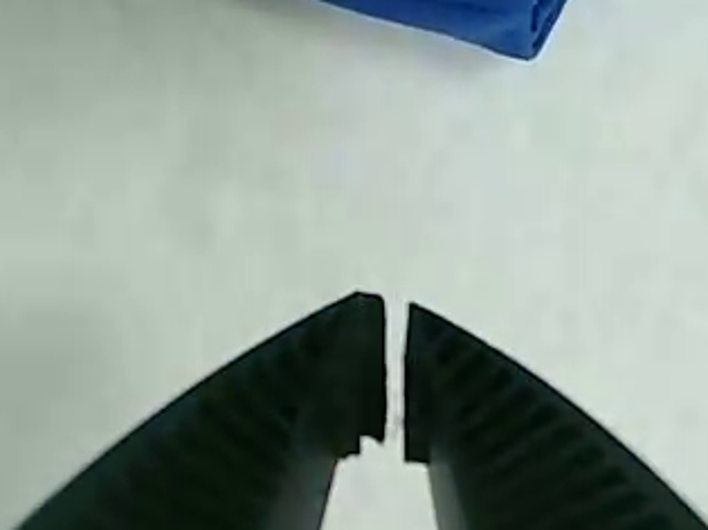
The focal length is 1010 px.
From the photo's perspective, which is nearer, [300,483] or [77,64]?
[300,483]

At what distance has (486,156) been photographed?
18.5cm

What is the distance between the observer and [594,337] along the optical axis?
19.1 centimetres

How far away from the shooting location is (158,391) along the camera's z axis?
19.1 centimetres

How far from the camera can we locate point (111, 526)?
3.71 inches

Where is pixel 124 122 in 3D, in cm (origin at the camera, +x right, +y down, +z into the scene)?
(-4.1, -2.5, 18.3)

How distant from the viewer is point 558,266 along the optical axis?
0.620ft

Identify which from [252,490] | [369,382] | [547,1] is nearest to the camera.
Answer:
[252,490]

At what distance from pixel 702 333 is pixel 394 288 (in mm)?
60

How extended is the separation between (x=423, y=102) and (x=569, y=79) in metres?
0.03

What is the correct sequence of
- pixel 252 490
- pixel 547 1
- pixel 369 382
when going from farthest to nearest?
pixel 547 1 → pixel 369 382 → pixel 252 490

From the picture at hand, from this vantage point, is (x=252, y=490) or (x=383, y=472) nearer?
(x=252, y=490)

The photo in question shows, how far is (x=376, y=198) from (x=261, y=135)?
24mm

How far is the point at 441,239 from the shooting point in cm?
18.8

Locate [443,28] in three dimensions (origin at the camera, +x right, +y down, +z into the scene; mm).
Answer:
(15, -41, 173)

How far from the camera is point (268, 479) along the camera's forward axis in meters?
0.10

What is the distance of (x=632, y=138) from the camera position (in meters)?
0.18

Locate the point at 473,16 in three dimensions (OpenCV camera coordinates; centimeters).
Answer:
(2.0, -4.3, 17.0)

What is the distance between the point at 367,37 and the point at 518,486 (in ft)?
0.34

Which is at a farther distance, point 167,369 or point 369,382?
point 167,369

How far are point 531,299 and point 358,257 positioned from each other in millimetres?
34

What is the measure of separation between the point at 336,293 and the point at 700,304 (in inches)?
2.74

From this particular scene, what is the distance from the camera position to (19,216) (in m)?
0.18
